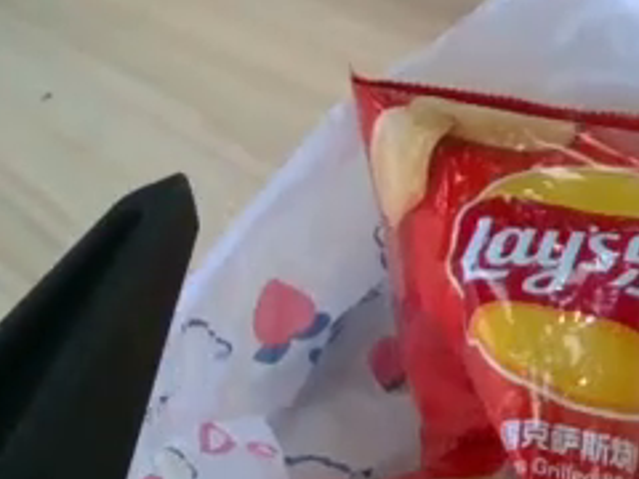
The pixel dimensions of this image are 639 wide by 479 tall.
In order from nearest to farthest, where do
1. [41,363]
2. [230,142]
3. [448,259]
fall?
[41,363] → [448,259] → [230,142]

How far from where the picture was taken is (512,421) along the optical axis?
0.18 meters

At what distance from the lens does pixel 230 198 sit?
16.92 inches

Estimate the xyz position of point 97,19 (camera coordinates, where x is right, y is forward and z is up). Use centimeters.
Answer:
(-13.4, 57.8, 13.7)

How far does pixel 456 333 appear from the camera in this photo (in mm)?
201

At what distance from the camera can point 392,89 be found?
0.861 feet

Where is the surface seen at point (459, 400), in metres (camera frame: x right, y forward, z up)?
(0.036, 0.222, -0.041)

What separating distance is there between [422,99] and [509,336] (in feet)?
0.30

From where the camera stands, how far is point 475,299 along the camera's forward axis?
0.642 ft

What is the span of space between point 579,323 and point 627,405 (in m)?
0.02

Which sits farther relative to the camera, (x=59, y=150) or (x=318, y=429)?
(x=59, y=150)

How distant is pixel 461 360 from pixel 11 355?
0.438ft

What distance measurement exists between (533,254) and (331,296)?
11.5 cm

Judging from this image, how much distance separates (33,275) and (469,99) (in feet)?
0.80

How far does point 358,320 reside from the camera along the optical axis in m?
0.34

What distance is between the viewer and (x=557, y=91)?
0.30 m

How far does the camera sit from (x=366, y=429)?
0.31 m

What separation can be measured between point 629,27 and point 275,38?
27.4 centimetres

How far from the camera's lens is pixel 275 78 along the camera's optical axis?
1.640 feet

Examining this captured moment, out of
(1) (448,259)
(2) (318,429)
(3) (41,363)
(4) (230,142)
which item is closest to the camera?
(3) (41,363)

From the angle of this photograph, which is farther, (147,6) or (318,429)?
(147,6)

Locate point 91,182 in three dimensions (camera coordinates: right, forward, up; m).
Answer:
(-0.108, 0.457, 0.028)
